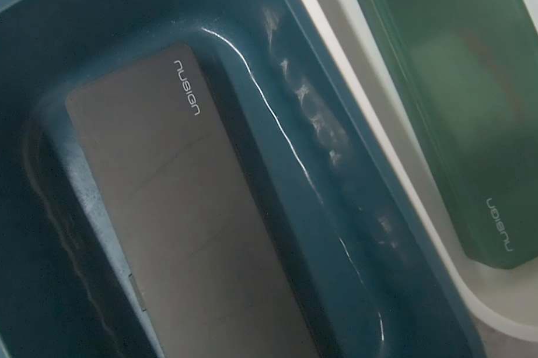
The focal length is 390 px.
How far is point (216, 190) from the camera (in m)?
0.194
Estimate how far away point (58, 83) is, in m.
0.209
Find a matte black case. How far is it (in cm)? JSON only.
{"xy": [210, 268], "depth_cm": 19.2}
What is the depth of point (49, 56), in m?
0.191
